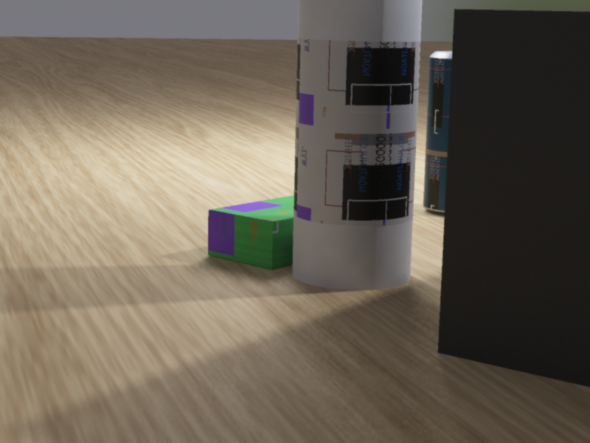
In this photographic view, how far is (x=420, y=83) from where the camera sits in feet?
8.325

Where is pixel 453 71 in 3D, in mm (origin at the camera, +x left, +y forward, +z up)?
(-76, 537, 72)

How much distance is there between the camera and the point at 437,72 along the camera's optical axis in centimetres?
91.4

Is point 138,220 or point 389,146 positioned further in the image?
point 138,220

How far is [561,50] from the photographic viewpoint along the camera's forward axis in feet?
1.650

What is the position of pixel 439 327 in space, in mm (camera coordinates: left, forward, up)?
(-73, 561, -53)

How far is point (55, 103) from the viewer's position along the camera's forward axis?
1.848m

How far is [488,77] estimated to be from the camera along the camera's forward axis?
52.6 centimetres

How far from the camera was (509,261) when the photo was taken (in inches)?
20.98

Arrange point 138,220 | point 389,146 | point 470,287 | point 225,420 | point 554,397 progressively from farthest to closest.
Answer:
point 138,220, point 389,146, point 470,287, point 554,397, point 225,420

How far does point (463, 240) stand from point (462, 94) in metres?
0.071

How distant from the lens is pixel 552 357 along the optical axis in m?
0.527

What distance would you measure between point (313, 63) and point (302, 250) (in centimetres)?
11.6

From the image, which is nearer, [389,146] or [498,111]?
[498,111]

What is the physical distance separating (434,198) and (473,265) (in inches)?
15.37

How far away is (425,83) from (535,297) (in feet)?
6.732

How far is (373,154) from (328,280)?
8.3 centimetres

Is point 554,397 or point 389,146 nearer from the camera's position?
point 554,397

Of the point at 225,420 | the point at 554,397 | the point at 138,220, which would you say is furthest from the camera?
the point at 138,220

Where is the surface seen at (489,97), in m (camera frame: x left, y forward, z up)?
(-0.091, 0.527, 0.058)

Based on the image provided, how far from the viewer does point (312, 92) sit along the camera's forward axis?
26.53 inches

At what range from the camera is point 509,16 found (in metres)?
0.516

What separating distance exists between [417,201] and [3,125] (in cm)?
72.7
